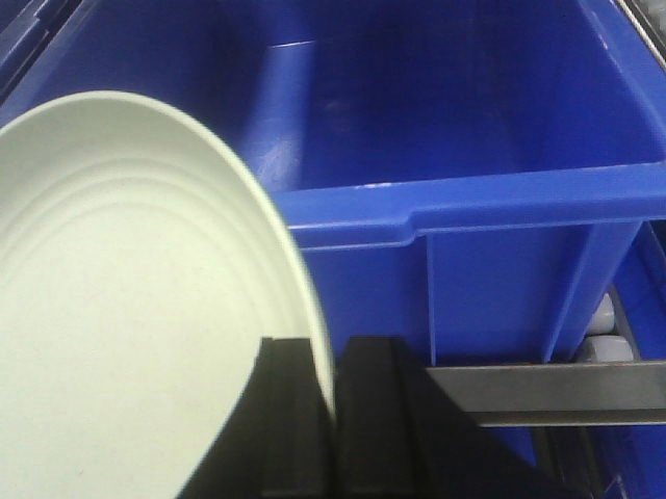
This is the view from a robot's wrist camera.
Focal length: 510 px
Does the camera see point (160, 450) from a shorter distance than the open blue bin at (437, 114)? yes
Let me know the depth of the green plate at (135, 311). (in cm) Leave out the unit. 16.1
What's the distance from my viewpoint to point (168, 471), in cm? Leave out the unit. 14.7
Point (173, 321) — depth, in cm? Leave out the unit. 15.5
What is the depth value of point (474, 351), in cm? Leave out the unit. 33.3
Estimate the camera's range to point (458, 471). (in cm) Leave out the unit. 7.0
